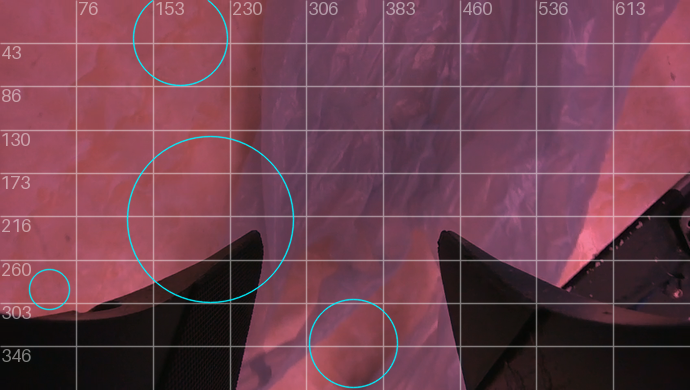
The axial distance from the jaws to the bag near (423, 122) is 4 inches.
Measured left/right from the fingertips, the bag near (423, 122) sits 2 inches right.
